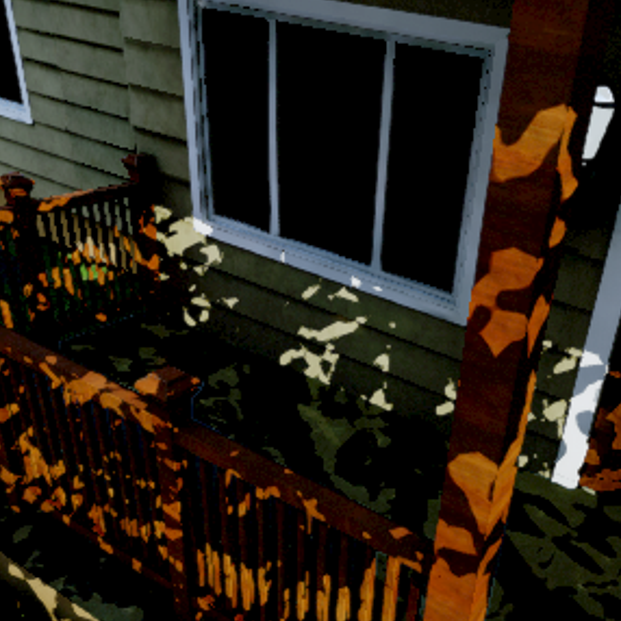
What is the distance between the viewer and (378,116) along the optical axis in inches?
144

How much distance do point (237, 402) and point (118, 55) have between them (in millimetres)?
3290

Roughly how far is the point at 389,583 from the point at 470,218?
6.62 ft

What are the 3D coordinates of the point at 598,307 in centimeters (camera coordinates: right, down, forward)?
(134, -2, 307)

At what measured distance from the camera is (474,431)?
1492 millimetres

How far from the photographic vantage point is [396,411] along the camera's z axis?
4.10m

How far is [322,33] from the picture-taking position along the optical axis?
12.3 ft

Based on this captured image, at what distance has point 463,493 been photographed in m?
1.57

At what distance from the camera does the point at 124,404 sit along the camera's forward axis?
8.06 feet

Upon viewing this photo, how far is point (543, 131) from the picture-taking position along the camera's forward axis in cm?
120

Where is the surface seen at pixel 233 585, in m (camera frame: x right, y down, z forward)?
(-0.27, 0.99, 2.48)

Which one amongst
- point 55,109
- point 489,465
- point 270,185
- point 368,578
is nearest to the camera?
point 489,465

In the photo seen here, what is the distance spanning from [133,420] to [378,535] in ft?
3.27

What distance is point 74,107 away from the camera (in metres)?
6.67

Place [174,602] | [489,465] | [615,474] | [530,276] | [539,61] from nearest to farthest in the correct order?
[539,61] → [530,276] → [489,465] → [174,602] → [615,474]

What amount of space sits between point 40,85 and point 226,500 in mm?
5548

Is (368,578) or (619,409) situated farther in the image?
(619,409)

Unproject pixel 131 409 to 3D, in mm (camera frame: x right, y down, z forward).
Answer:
(-570, 343, 2439)

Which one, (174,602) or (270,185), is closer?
(174,602)

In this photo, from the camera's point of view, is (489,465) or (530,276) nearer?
(530,276)

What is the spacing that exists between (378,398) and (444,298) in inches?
32.5

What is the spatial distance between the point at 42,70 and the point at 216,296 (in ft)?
10.4

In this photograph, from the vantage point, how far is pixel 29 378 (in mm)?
2884
